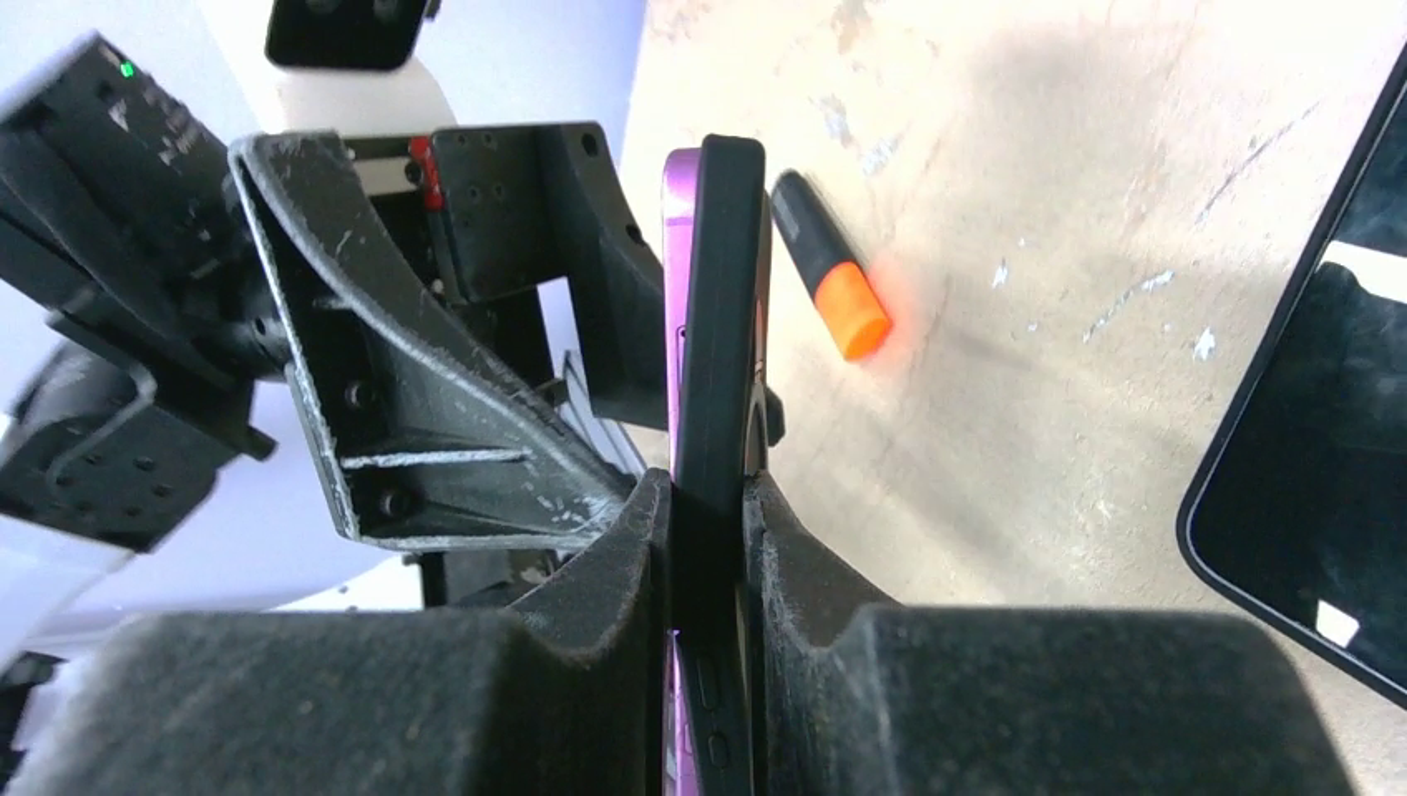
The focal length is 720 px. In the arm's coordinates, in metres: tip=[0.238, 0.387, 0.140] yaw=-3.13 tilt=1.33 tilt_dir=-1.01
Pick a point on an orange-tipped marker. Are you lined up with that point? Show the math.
Orange-tipped marker: pixel (828, 266)
Where the gripper would land if it went straight down: (1114, 477)
Gap right in the picture ~ -0.111 m
Gap up in the picture ~ 0.087 m
Picture right, in the arm's axes = (cos(yaw), sin(yaw)) = (cos(-3.13), sin(-3.13)) = (-1.000, -0.012)
Picture up, in the arm's axes = (-sin(yaw), cos(yaw)) = (0.012, -1.000)
Move = gap right * picture right + gap up * picture up = -0.111 * (-1.000, -0.012) + 0.087 * (0.012, -1.000) = (0.112, -0.086) m
New position = tip + move = (0.238, 0.387) + (0.112, -0.086) = (0.350, 0.301) m
Distance to move = sqrt(0.112**2 + (-0.086)**2) = 0.141 m
Lined up (within 0.02 m)? 0.141 >= 0.02, so no
